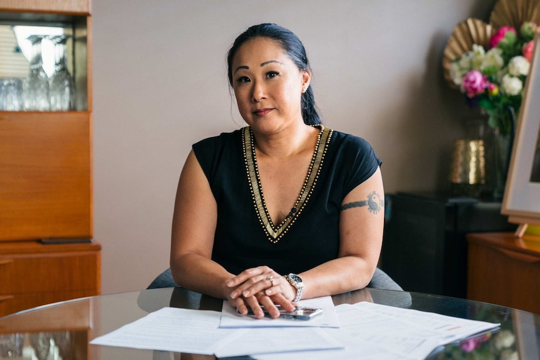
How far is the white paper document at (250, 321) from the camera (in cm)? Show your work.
Edge pixels: (221, 312), (337, 312)
Actual size ≈ 23.8 cm
Size in the image = 337 − 221 = 116 px
Focal length ≈ 620 px
Depth = focal length × actual size / size in the image = 620 × 23.8 / 116 = 127.2 cm
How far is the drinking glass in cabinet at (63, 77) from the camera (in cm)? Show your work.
Edge pixels: (61, 34), (61, 110)
Actual size ≈ 32.8 cm
Size in the image = 110 − 34 = 76 px
Depth = focal length × actual size / size in the image = 620 × 32.8 / 76 = 267.6 cm
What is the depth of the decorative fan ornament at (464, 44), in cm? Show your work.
Edge pixels: (490, 24), (448, 83)
Actual size ≈ 39.5 cm
Size in the image = √((490 − 448)² + (83 − 24)²) = 72 px
Depth = focal length × actual size / size in the image = 620 × 39.5 / 72 = 340.1 cm
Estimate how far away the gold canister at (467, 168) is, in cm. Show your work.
Edge pixels: (467, 139), (467, 196)
Actual size ≈ 30.0 cm
Size in the image = 196 − 139 = 57 px
Depth = focal length × actual size / size in the image = 620 × 30.0 / 57 = 326.3 cm
